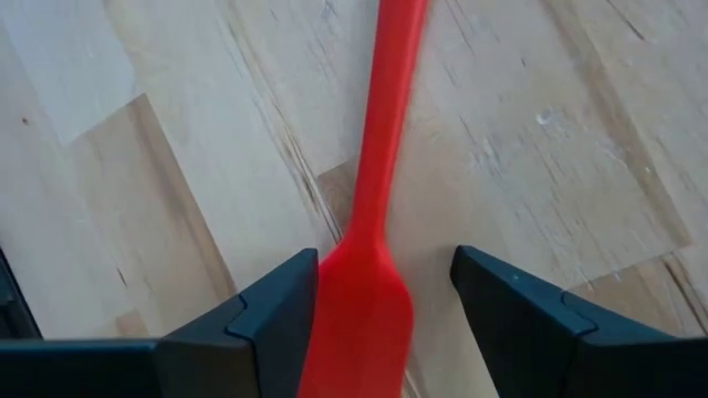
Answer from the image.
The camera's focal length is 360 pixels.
Camera frame vertical offset sign from the tool axis for the red spatula at pixel (375, 210)	up
sideways offset of the red spatula at pixel (375, 210) from fingertips	0.7 cm to the left
